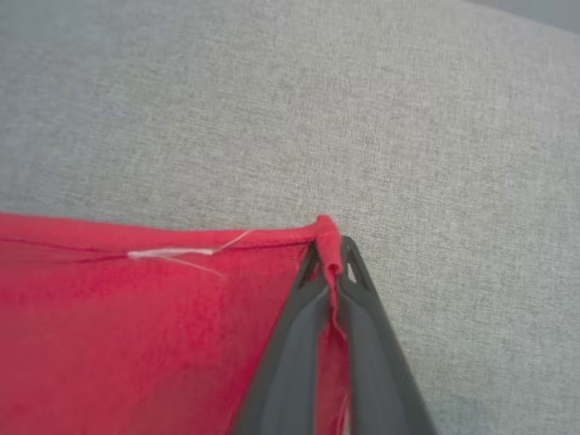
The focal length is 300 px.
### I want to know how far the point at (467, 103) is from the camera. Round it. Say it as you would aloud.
Sixteen centimetres.

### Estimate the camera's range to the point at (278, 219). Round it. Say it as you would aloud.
Fourteen centimetres.

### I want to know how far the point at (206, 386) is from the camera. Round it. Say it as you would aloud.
Twelve centimetres.

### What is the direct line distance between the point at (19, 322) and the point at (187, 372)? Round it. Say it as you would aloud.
Eight centimetres.

